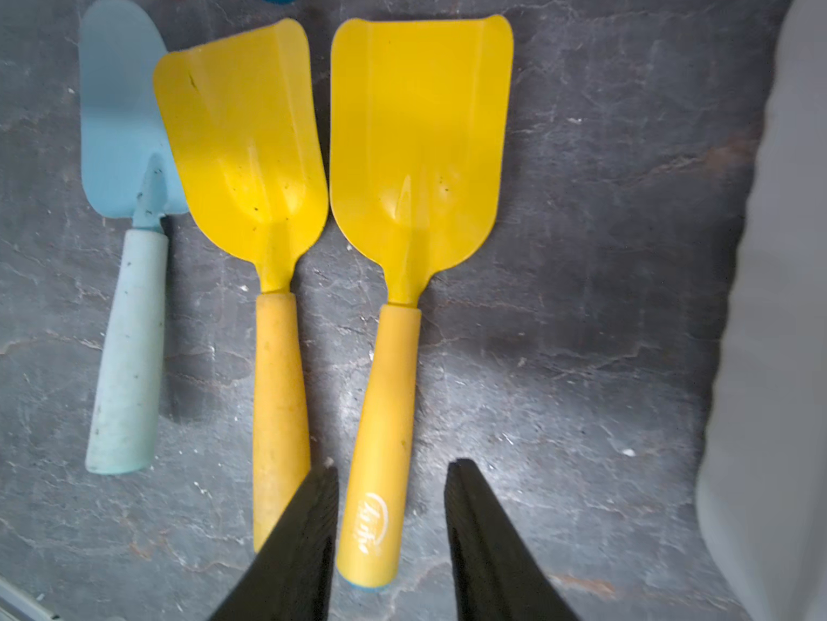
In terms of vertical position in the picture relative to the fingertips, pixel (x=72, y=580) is further down.
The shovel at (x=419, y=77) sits 13cm from the gripper's fingertips.
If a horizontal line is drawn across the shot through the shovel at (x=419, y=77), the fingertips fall below it.
